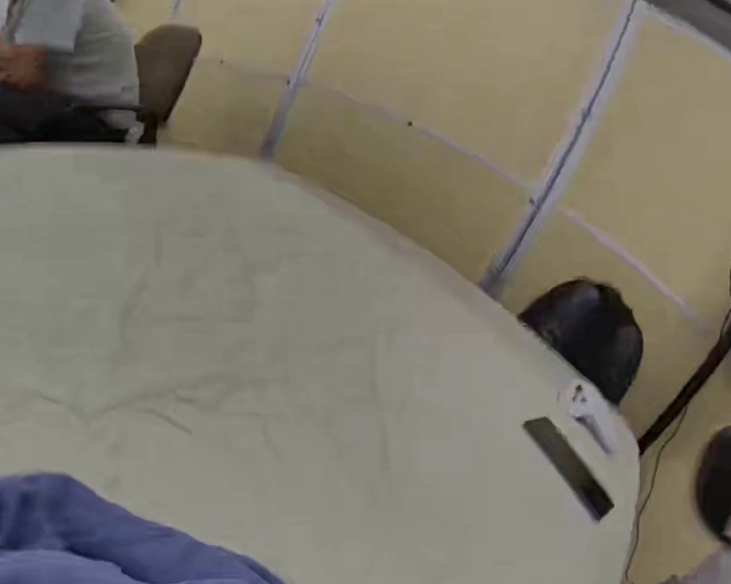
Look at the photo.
Between pixel (98,164) and pixel (229,491), the one closer to the camera is pixel (229,491).
Along the optical axis, pixel (394,92) lies beyond pixel (287,459) by 1.13 m.
Pixel (186,354) lies at roughly 0.37 m from the camera.
The distance from the camera to pixel (492,201) comes out to 1.30 m.
The distance of pixel (98,164) from pixel (229,491) is about 0.73 m.
